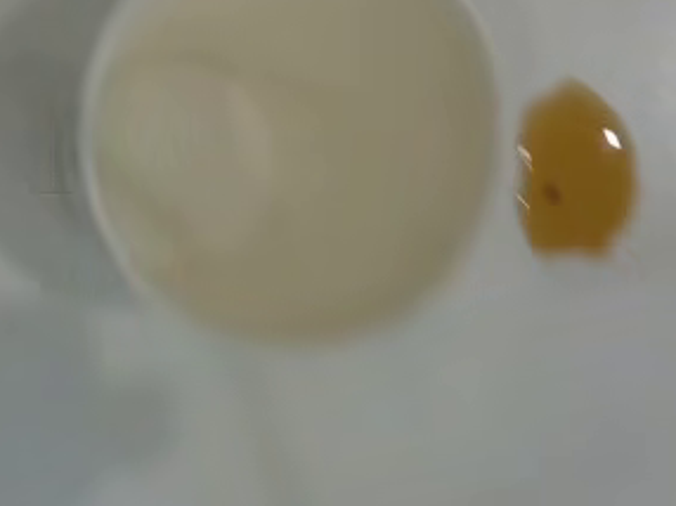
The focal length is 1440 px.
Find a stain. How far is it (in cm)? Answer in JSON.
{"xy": [575, 171], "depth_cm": 43.3}
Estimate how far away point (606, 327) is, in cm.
44.5
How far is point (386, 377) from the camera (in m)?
0.429
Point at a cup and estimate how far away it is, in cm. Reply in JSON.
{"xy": [291, 126], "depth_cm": 36.3}
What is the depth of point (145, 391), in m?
0.410
